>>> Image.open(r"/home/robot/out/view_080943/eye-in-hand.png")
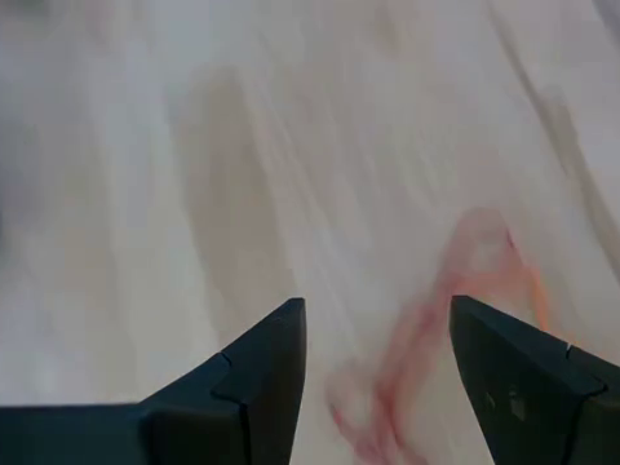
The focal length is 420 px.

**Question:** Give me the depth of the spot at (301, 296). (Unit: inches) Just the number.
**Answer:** 8

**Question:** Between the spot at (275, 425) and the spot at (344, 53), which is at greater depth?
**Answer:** spot at (344, 53)

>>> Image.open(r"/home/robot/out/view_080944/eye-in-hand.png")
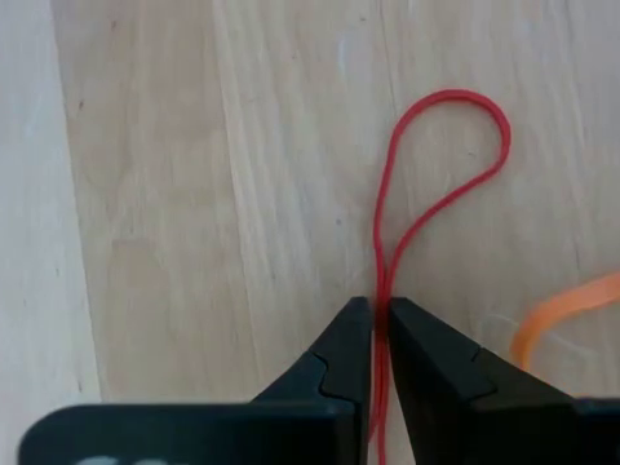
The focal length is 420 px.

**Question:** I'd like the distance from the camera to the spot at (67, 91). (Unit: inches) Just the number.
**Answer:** 5

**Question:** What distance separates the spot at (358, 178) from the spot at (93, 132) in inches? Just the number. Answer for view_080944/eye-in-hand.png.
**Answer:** 3

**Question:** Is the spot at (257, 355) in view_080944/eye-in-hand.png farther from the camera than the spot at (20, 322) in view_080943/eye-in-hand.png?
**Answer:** No.

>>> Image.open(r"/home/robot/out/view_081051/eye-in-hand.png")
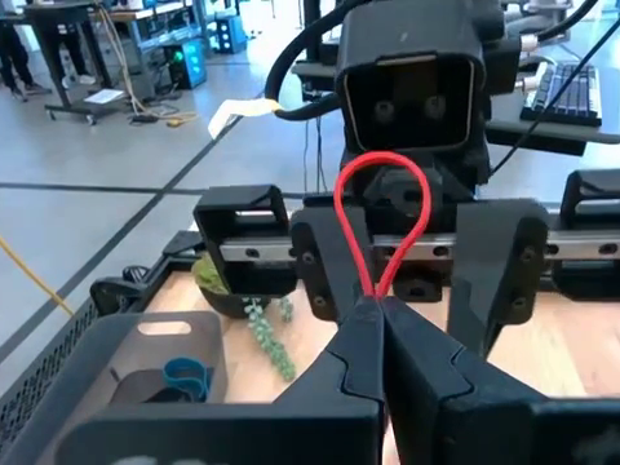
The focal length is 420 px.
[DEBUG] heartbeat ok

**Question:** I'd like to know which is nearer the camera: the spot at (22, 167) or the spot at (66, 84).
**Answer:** spot at (22, 167)

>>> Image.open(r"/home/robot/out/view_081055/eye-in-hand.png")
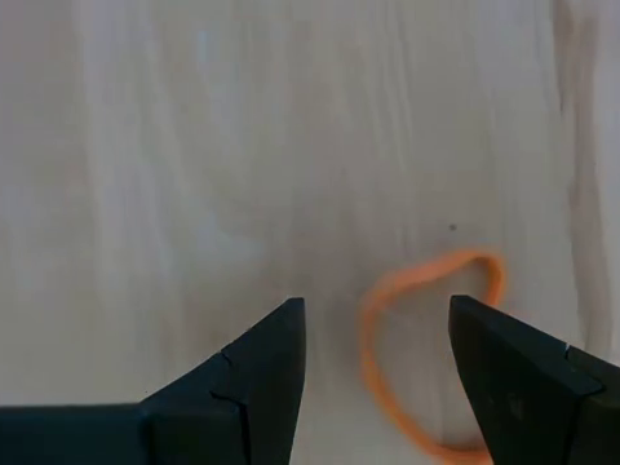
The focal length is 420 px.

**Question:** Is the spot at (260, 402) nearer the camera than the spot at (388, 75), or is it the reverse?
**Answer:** spot at (260, 402)

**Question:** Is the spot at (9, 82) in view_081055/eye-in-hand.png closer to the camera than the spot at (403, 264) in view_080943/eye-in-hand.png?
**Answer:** Yes.

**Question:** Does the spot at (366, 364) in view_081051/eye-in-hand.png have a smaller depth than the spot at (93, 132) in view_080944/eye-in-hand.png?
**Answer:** Yes.

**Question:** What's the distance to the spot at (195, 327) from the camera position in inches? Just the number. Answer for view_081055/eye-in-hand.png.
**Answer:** 5

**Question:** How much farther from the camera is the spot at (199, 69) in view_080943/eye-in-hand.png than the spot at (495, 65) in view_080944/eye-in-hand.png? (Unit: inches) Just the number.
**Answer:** 6

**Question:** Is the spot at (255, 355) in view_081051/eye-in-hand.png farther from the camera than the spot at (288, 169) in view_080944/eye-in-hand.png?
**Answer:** Yes.

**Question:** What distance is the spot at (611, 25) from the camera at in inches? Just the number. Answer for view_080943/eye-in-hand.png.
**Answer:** 8

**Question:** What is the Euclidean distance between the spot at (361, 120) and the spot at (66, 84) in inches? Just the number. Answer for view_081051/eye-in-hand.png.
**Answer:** 196

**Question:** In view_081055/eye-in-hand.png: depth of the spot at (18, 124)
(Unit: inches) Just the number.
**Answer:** 5

